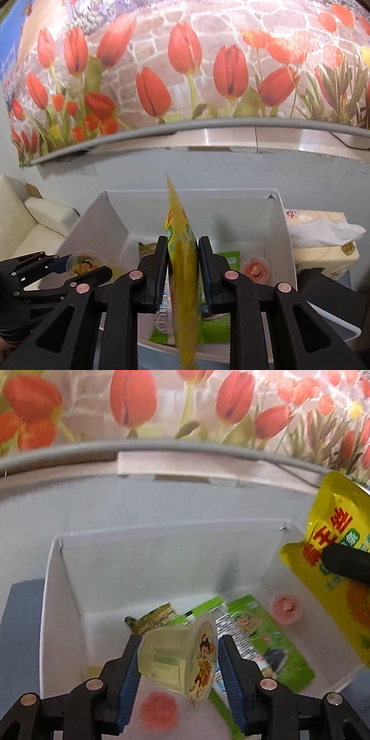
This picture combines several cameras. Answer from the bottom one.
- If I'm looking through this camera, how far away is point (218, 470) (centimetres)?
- 39.3 cm.
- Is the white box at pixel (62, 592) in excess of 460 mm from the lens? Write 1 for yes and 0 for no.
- 0
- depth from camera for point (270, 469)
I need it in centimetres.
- 50.1 cm.
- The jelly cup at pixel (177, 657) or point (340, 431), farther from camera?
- Point (340, 431).
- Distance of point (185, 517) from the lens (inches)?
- 15.0 in.
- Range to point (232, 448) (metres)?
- 0.324 m.
